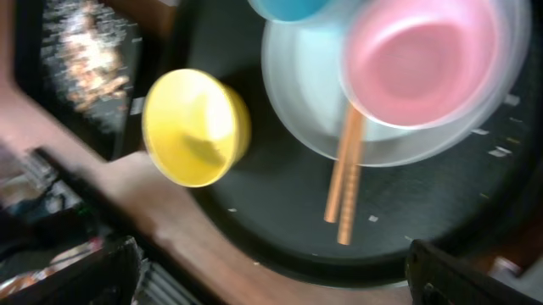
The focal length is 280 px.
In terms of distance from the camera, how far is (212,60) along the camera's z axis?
0.31 m

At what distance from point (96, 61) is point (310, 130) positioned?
33.0 cm

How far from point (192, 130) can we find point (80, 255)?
0.30m

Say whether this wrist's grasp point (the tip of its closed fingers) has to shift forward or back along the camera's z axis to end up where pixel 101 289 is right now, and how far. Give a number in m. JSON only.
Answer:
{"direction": "back", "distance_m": 0.020}

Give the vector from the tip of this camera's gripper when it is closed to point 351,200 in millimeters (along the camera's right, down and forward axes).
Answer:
(70, 6, 138)

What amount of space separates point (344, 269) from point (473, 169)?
147 mm

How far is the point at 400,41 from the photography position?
8.69 inches

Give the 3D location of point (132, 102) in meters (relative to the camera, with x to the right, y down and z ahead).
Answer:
(-0.168, -0.061, 0.337)

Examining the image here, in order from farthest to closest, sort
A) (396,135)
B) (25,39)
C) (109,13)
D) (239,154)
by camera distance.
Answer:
(25,39)
(109,13)
(239,154)
(396,135)

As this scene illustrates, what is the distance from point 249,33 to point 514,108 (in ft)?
0.77

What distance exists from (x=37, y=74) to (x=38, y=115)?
8.2 centimetres

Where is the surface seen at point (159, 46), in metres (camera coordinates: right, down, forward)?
(-0.135, -0.130, 0.337)

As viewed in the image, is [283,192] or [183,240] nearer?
[283,192]

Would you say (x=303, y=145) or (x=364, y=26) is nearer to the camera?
(x=364, y=26)

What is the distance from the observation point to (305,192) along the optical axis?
0.935ft

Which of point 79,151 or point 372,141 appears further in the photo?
point 79,151

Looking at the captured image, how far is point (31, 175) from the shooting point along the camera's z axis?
511 millimetres

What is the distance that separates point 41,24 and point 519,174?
631 millimetres

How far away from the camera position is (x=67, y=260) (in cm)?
42.4

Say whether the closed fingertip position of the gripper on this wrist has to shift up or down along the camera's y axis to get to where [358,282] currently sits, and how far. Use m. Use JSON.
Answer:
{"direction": "down", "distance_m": 0.089}

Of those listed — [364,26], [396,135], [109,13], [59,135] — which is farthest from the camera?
[59,135]

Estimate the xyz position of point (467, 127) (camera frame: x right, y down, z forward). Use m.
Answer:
(0.143, -0.018, 0.197)

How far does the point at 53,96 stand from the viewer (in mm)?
458

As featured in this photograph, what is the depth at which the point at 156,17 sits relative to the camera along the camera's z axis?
13.26 inches

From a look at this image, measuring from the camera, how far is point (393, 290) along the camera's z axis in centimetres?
26.5

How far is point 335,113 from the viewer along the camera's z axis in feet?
0.83

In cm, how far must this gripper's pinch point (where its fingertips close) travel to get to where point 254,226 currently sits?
23.4
